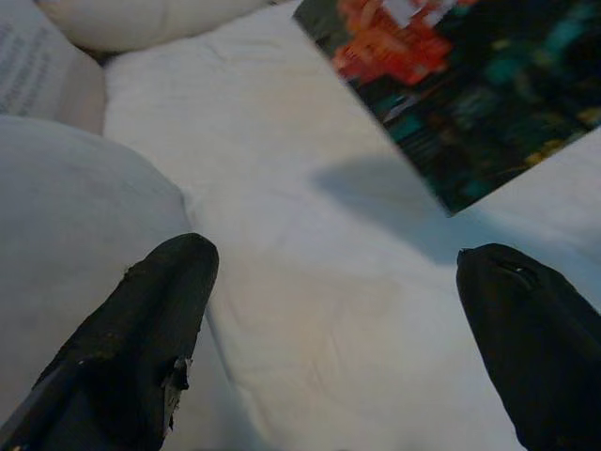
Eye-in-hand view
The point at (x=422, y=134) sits 0.283 meters from the camera.
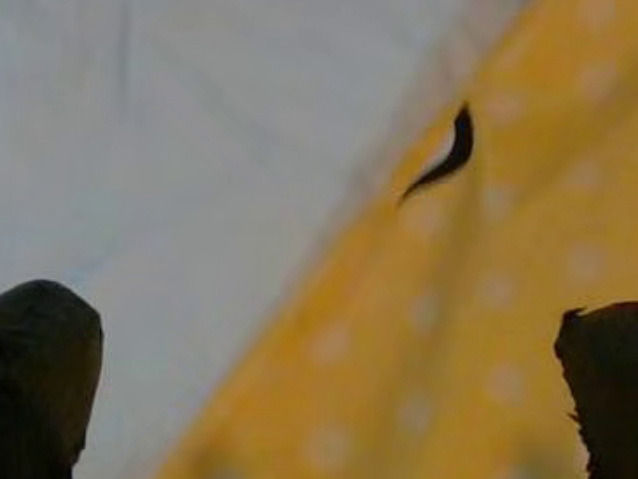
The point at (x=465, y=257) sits 0.195 meters from the camera.
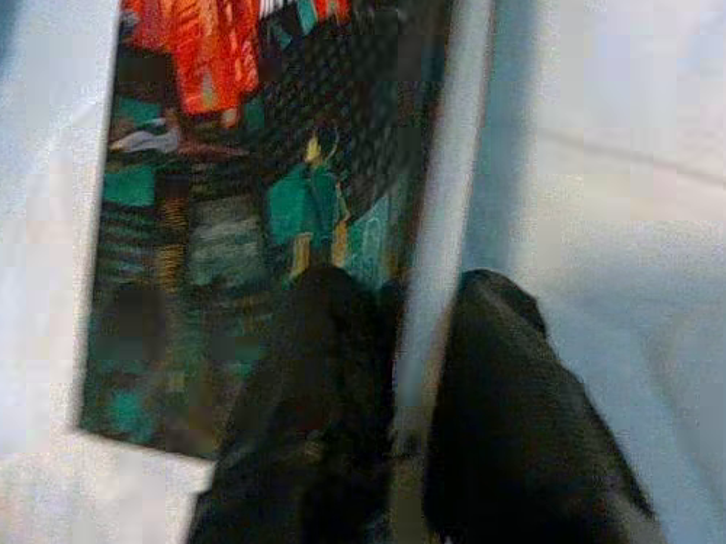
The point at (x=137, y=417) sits 0.178 meters from the camera.
